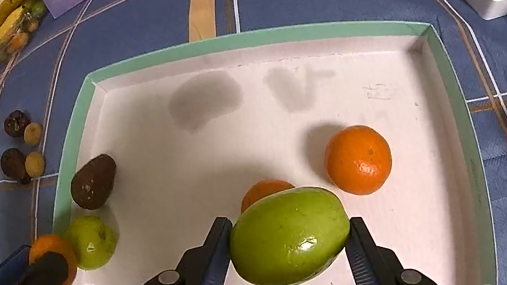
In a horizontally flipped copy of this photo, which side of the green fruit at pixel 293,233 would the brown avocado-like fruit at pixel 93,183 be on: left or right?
Right
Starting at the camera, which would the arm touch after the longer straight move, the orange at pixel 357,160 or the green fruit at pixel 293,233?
The orange
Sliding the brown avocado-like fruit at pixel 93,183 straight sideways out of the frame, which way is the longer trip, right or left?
Right
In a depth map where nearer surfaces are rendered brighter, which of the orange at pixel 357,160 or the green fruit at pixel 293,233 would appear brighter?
The green fruit
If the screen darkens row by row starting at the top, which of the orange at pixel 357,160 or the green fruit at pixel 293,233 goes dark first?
The orange
